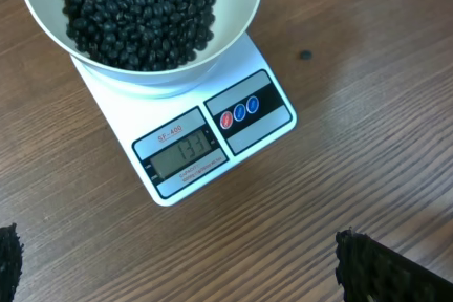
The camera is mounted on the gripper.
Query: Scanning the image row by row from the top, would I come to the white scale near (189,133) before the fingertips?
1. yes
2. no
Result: 1
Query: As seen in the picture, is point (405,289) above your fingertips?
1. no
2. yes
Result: 1
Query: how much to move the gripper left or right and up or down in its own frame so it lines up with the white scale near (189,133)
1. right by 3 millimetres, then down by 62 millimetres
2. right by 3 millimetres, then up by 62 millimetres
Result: 1
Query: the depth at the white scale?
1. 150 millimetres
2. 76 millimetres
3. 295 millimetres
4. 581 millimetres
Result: 3
